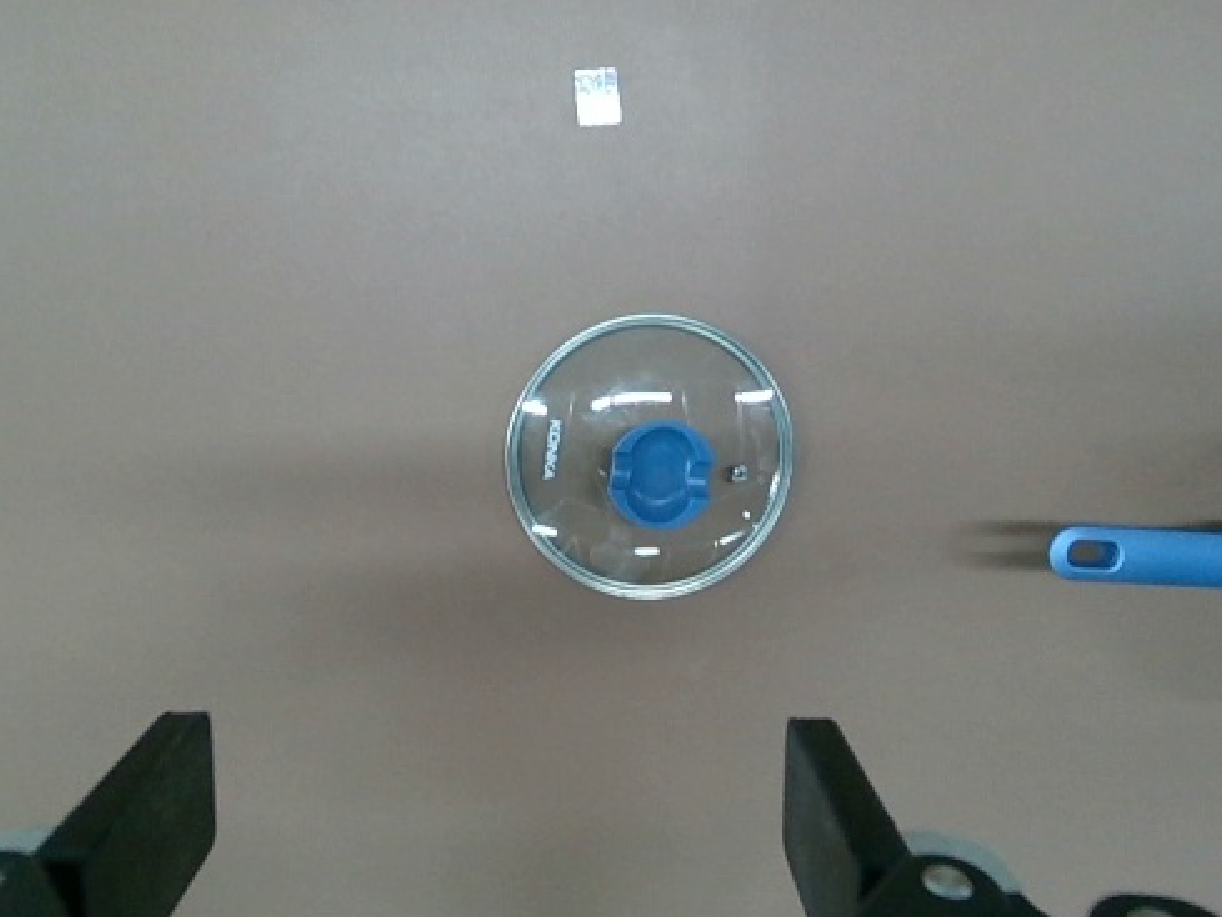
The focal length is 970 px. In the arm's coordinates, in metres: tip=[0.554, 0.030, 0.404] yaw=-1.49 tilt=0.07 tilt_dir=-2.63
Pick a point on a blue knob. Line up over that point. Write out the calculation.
Blue knob: pixel (660, 478)
Going straight down, the gripper lands at: (528, 372)
Error right in the picture ≈ 0.073 m
Error up in the picture ≈ -0.055 m
Picture right, in the arm's axes = (cos(yaw), sin(yaw)) = (cos(-1.49), sin(-1.49)) = (0.081, -0.997)
Picture up, in the arm's axes = (-sin(yaw), cos(yaw)) = (0.997, 0.081)
Move = error right × picture right + error up × picture up = 0.073 × (0.081, -0.997) + (-0.055) × (0.997, 0.081) = (-0.049, -0.077) m
New position = tip + move = (0.554, 0.030) + (-0.049, -0.077) = (0.505, -0.047) m
Distance to move = √((-0.049)² + (-0.077)²) = 0.091 m
Already lined up (within 0.02 m)? 0.091 ≥ 0.02, so no
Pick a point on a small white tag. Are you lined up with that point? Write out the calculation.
Small white tag: pixel (598, 108)
Going straight down, the gripper lands at: (528, 372)
Error right in the picture ≈ 0.044 m
Error up in the picture ≈ 0.152 m
Picture right, in the arm's axes = (cos(yaw), sin(yaw)) = (cos(-1.49), sin(-1.49)) = (0.081, -0.997)
Picture up, in the arm's axes = (-sin(yaw), cos(yaw)) = (0.997, 0.081)
Move = error right × picture right + error up × picture up = 0.044 × (0.081, -0.997) + 0.152 × (0.997, 0.081) = (0.155, -0.032) m
New position = tip + move = (0.554, 0.030) + (0.155, -0.032) = (0.709, -0.002) m
Distance to move = √(0.155² + (-0.032)²) = 0.158 m
Lined up (within 0.02 m)? 0.158 ≥ 0.02, so no
